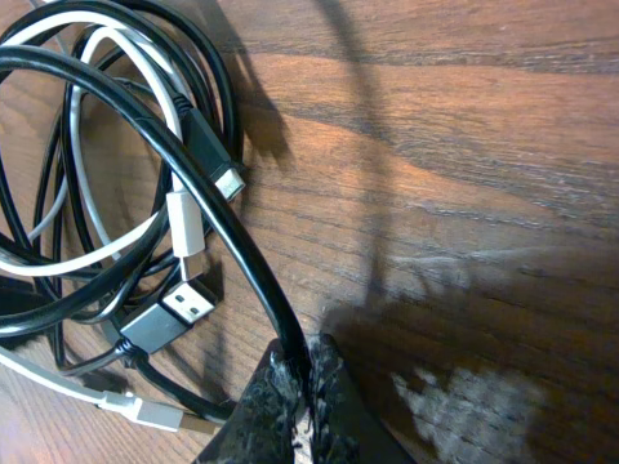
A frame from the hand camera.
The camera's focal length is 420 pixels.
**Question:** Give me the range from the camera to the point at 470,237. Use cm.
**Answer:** 7.7cm, roughly.

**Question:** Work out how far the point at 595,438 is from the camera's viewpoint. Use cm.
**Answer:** Approximately 6.4cm.

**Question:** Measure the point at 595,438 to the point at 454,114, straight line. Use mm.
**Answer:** roughly 58mm

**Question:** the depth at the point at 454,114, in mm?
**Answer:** 79mm.

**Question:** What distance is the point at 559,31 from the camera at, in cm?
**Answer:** Estimated at 6.8cm.

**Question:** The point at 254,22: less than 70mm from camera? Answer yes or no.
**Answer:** no

